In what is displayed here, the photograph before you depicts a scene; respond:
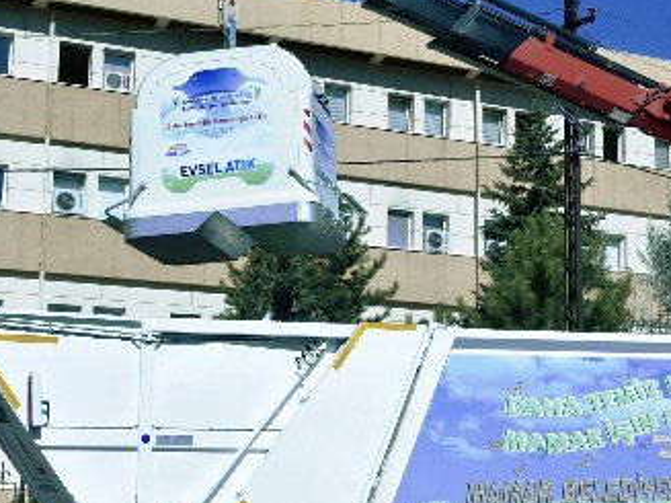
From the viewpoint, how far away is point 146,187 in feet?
35.3

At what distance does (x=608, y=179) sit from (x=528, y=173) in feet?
15.3

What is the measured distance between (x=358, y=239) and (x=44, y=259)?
6.77 m

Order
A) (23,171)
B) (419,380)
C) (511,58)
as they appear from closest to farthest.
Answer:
(419,380)
(511,58)
(23,171)

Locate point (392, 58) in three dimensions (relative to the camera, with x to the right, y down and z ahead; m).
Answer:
(1.34, -4.45, 30.08)

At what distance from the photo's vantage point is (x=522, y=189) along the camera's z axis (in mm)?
27988

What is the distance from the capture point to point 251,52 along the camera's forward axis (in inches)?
421

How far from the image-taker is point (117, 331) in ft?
30.5

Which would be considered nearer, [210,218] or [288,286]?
[210,218]

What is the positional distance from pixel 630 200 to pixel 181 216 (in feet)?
76.5

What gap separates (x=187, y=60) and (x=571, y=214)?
7842mm

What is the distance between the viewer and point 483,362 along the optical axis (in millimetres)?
10128

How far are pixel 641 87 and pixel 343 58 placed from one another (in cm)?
1715

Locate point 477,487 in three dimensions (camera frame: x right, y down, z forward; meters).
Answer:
(1.11, 1.85, 9.95)

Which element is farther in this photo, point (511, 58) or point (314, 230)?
point (511, 58)

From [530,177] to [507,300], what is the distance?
774 cm

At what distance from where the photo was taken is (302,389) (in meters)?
9.56

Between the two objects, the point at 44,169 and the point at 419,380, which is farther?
the point at 44,169

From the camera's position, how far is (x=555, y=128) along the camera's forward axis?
29.3m

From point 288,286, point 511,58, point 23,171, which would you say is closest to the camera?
point 511,58

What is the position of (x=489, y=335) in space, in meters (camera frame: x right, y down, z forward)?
(1.22, 0.67, 10.14)

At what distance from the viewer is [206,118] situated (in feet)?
35.2

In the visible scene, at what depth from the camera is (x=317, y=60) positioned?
29764 mm
